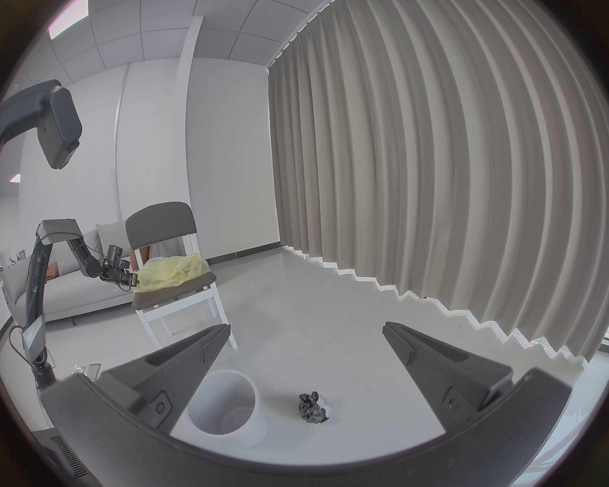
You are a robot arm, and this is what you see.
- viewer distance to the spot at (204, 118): 1.6 m
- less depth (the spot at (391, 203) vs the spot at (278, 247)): The spot at (391, 203)
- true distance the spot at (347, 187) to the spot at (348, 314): 1.0 m
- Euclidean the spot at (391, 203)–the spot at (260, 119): 2.2 m
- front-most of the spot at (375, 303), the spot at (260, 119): The spot at (375, 303)
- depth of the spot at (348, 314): 1.0 m
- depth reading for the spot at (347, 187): 1.3 m
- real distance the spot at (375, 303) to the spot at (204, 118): 2.7 m
